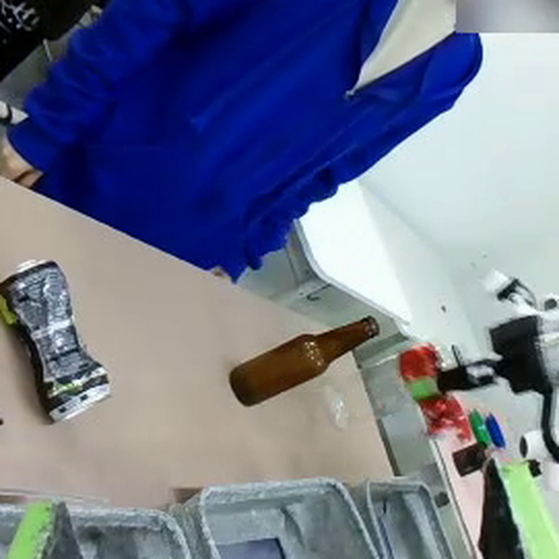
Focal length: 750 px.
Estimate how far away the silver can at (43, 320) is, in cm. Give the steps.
Actual size ~ 12.7 cm
Endpoints: (21, 268), (83, 412)
Size in pixels = sqrt((83 - 21)**2 + (412 - 268)**2) = 157 px
Distance = focal length * actual size / size in pixels = 750 * 12.7 / 157 = 60.7 cm
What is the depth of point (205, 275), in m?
0.990
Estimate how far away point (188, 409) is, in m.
0.804
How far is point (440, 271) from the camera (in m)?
2.901
